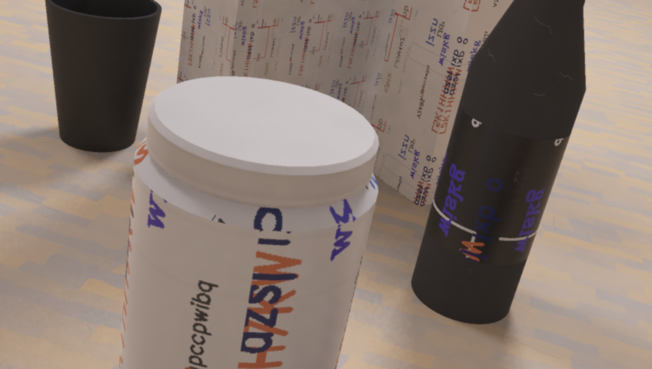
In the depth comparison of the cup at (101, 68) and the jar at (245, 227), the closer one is the jar.
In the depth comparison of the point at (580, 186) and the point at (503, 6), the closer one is the point at (503, 6).
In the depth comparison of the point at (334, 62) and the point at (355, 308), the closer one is the point at (355, 308).
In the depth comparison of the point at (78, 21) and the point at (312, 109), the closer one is the point at (312, 109).
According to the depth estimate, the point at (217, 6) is 0.488 meters from the camera.
